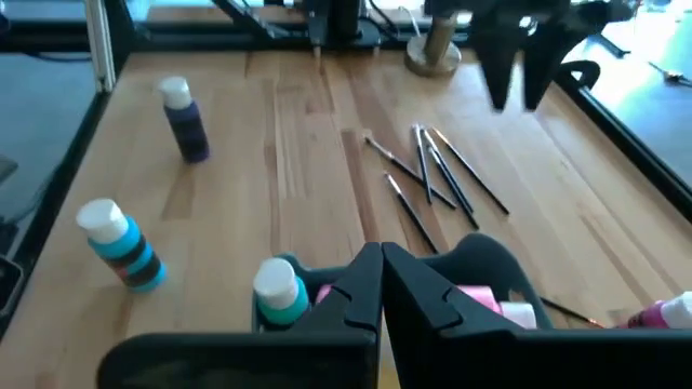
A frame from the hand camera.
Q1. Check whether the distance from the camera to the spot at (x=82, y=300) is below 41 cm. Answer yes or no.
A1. yes

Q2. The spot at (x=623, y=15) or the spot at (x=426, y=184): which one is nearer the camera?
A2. the spot at (x=623, y=15)

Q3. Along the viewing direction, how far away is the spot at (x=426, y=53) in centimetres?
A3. 59.5 cm

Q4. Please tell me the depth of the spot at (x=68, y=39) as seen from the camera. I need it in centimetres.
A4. 54.7 cm

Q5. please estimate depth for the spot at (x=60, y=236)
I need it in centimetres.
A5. 34.6 cm

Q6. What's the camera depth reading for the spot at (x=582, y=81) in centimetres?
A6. 61.5 cm

